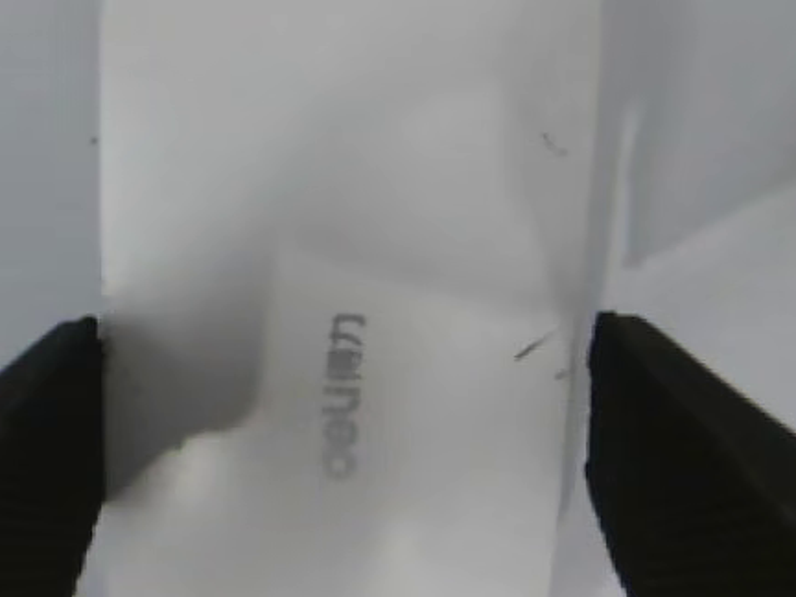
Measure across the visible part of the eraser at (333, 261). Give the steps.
Physical size ~ 6.0 cm
Edge pixels: (102, 260), (579, 263)
Size in pixels = sqrt((579 - 102)**2 + (263 - 260)**2) = 477 px
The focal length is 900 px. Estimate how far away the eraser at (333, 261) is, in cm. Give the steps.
Depth = focal length * physical size / size in pixels = 900 * 6.0 / 477 = 11.3 cm
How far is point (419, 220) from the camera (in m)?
0.112
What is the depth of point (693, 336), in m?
0.151
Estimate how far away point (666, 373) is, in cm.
10.0
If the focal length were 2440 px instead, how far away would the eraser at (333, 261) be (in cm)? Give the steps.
Depth = focal length * physical size / size in pixels = 2440 * 6.0 / 477 = 30.7 cm
